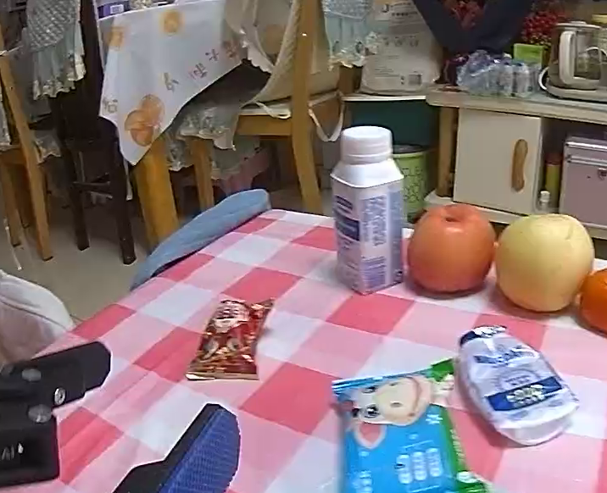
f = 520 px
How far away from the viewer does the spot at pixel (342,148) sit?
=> It's 413mm away.
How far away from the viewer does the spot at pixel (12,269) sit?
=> It's 1777mm away.
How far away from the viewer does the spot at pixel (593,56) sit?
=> It's 1238mm away.
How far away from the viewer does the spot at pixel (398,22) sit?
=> It's 1579mm away.
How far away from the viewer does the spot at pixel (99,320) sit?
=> It's 455mm away.
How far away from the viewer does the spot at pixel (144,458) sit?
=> It's 294mm away.
